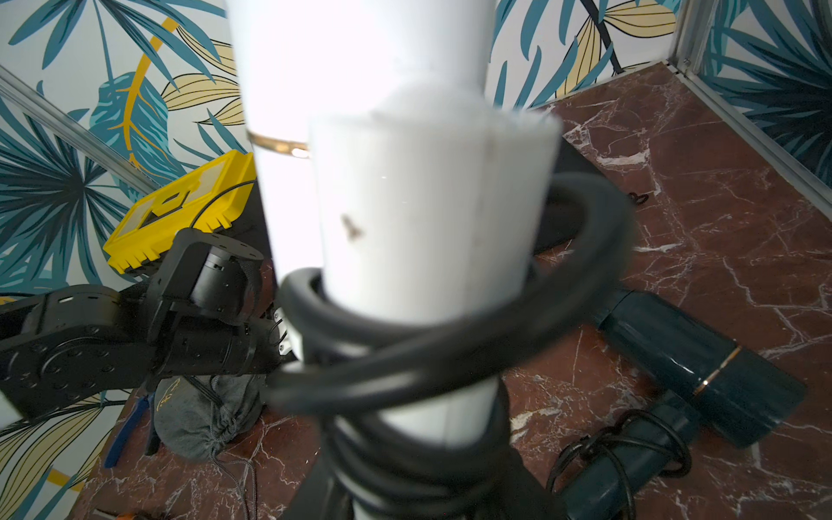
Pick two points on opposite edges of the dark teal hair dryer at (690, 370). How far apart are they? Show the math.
True size ≈ 5.7 cm
Edges: (676, 393), (717, 332)
Size in the image = √((717 - 676)² + (393 - 332)²) = 73 px
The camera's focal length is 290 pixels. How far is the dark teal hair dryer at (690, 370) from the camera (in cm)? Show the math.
Distance = focal length × true size / size in the image = 290 × 5.7 / 73 = 22.6 cm
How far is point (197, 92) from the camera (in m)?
0.605
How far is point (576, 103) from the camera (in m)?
0.540
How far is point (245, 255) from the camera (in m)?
0.275
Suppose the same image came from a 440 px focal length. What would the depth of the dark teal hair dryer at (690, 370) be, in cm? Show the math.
Distance = focal length × true size / size in the image = 440 × 5.7 / 73 = 34.4 cm
